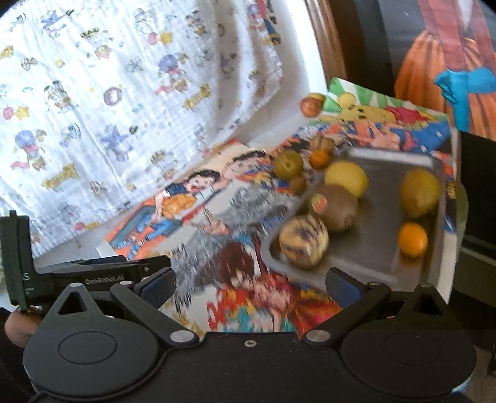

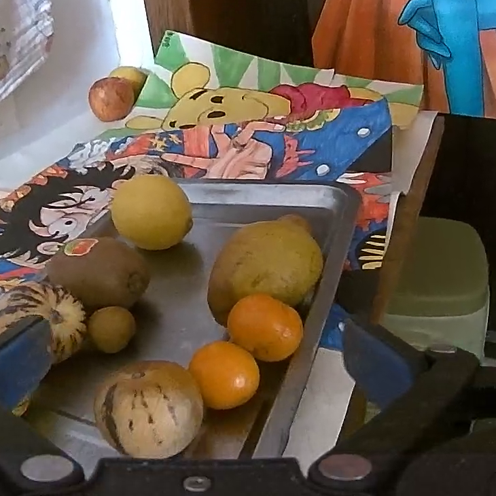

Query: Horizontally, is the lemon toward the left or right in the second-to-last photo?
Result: right
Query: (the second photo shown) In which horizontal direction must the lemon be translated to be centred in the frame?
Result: right
